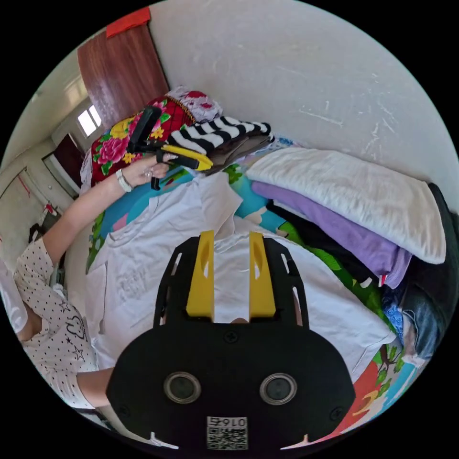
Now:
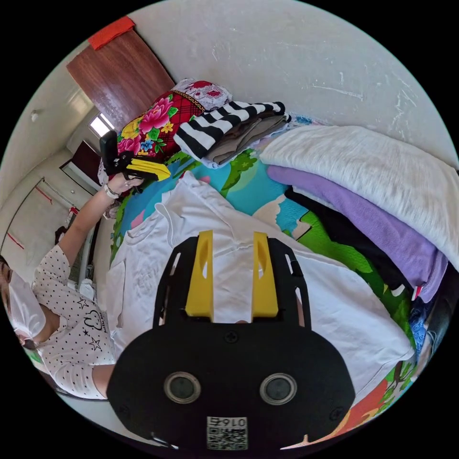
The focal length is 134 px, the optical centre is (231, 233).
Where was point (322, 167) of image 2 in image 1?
[299, 185]
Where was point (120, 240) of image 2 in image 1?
[100, 243]
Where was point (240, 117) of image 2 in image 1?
[230, 134]
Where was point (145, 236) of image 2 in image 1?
[130, 239]
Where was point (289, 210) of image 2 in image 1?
[269, 220]
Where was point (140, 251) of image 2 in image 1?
[124, 254]
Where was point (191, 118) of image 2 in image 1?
[181, 127]
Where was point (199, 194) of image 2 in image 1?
[188, 201]
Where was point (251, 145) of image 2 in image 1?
[236, 160]
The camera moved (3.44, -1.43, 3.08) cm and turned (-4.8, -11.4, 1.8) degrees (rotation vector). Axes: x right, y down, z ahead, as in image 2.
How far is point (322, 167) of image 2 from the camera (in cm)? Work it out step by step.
Same point in image 1: (299, 185)
Lens distortion: too large to triangulate
Depth by eye ≈ 16.9 cm
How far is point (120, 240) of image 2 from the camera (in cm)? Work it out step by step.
Same point in image 1: (100, 243)
Lens distortion: too large to triangulate
Depth by eye ≈ 48.9 cm
